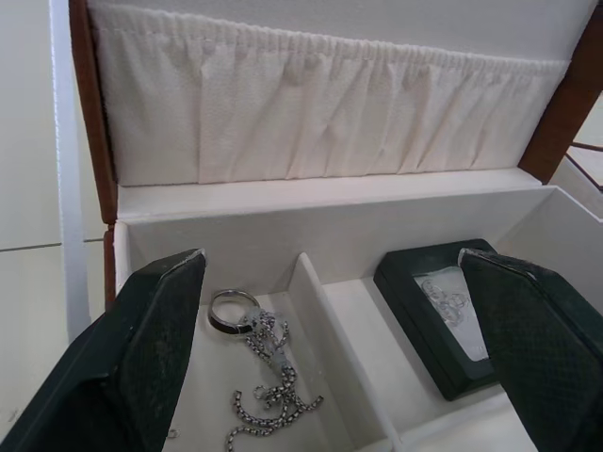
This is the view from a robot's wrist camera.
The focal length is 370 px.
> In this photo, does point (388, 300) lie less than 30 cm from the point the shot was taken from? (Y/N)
Y
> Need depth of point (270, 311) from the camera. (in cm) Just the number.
16.7
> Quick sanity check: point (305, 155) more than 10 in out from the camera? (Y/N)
N
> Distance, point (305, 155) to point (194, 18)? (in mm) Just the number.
68
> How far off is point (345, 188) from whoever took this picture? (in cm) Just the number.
17.2
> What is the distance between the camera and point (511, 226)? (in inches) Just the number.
8.5
